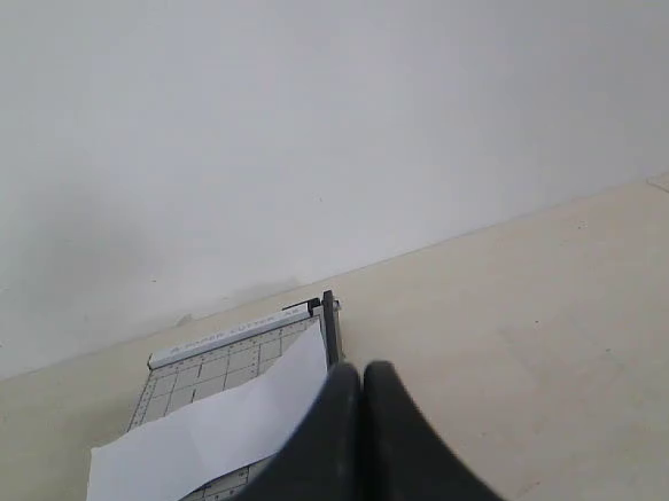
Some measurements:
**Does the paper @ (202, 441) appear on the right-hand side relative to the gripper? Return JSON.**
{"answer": false}

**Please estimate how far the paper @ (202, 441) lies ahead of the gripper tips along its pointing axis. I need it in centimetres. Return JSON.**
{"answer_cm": 25.3}

